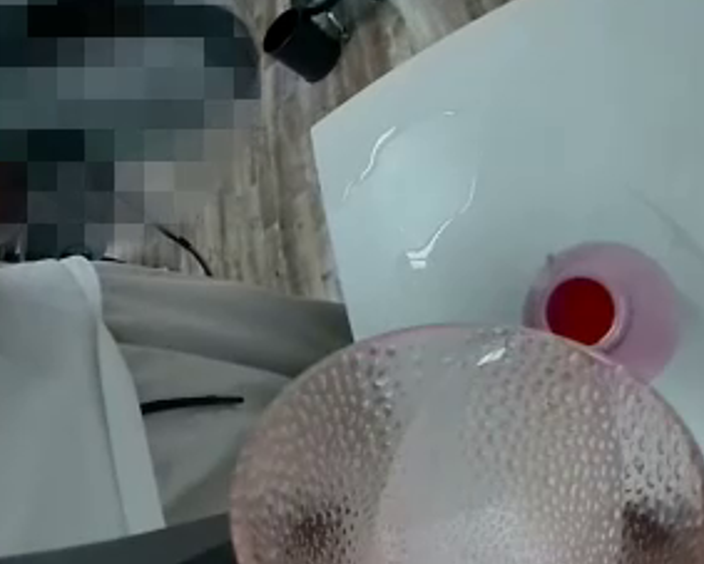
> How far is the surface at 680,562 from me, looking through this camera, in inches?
~1.7 in
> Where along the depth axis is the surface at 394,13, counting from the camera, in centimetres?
~148.8 cm
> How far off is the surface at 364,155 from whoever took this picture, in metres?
~0.366 m
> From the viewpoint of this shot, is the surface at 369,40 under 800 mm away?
no
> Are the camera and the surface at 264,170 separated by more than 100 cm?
yes
